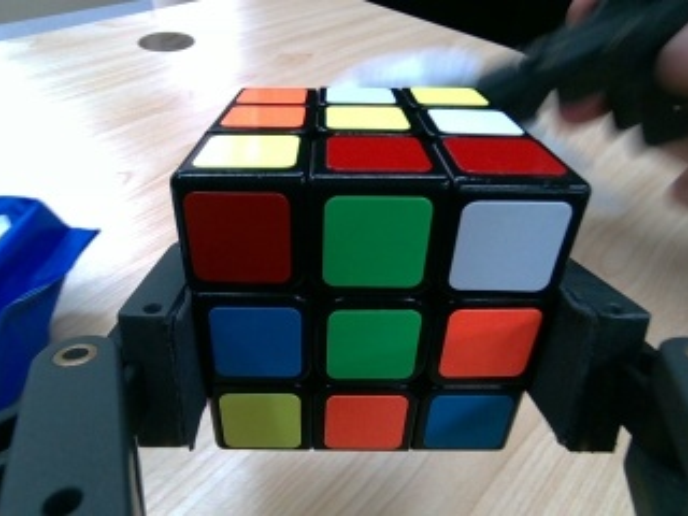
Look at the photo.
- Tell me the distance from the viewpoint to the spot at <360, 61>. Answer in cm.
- Estimated at 40.8 centimetres.
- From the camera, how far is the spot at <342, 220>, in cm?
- Its depth is about 6.9 centimetres.
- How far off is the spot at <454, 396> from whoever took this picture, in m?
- 0.085 metres, roughly.
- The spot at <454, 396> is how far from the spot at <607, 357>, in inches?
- roughly 1.0 inches
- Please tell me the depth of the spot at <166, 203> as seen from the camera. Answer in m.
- Close to 0.242 metres.
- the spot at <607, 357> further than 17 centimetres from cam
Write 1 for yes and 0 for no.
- 0
